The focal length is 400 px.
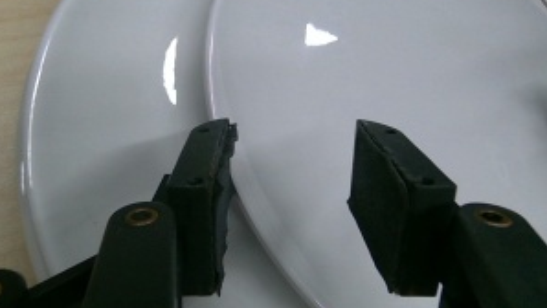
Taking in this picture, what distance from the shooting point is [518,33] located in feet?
0.647

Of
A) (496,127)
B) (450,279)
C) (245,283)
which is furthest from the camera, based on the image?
(496,127)

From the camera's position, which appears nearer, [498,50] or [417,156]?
[417,156]

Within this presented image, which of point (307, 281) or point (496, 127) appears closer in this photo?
point (307, 281)

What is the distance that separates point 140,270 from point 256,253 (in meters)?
0.046

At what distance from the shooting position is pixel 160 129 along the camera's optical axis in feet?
0.343

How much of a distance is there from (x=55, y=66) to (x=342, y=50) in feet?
0.346

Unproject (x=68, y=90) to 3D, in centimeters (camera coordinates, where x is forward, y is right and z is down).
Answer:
(9.5, -5.0, -1.5)

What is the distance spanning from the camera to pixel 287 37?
5.62 inches

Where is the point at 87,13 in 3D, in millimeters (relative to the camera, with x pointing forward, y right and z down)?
(104, -51, -38)

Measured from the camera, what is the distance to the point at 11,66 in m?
0.116

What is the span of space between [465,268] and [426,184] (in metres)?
0.016

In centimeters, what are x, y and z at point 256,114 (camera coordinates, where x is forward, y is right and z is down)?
(11.9, -0.5, -1.2)

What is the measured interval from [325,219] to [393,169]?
3.3cm

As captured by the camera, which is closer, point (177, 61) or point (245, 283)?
point (245, 283)

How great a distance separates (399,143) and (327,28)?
8.7 centimetres

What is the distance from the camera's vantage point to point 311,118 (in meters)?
0.130

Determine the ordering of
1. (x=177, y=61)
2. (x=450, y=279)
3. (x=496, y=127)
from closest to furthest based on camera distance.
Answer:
(x=450, y=279) → (x=177, y=61) → (x=496, y=127)

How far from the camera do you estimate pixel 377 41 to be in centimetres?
16.9

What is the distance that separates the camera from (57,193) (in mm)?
87

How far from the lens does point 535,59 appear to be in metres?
0.198

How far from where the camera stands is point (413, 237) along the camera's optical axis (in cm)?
7.4

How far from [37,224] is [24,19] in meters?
0.077
